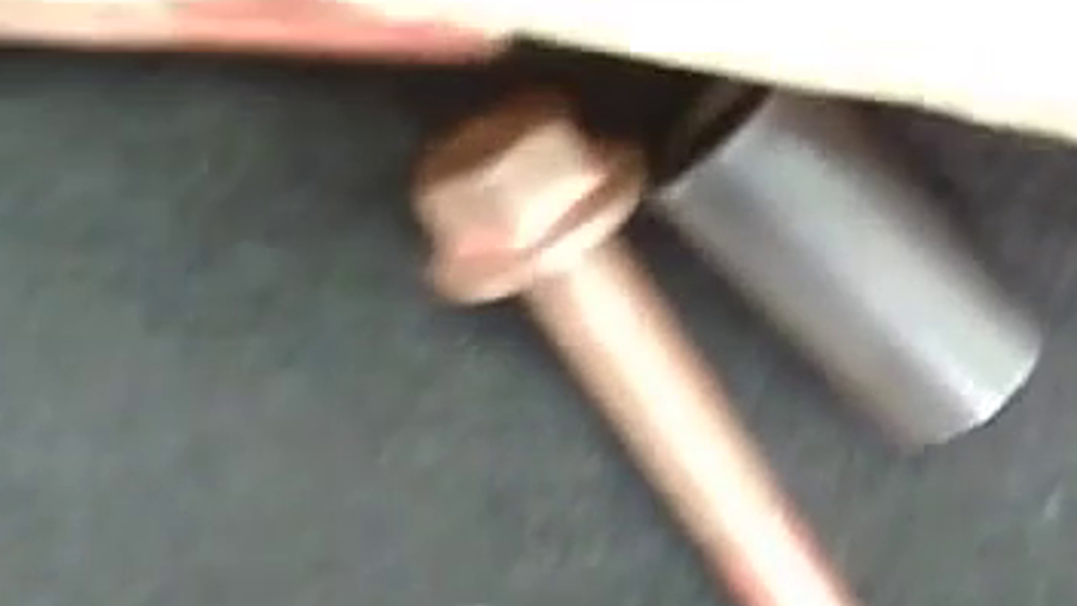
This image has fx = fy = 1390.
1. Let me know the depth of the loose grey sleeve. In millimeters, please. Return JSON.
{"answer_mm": 118}
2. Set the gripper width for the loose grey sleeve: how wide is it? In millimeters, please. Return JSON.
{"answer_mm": 17}
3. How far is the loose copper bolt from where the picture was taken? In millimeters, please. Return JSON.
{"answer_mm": 127}
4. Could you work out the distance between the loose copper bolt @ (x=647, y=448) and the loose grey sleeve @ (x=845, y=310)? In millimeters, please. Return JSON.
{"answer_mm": 22}
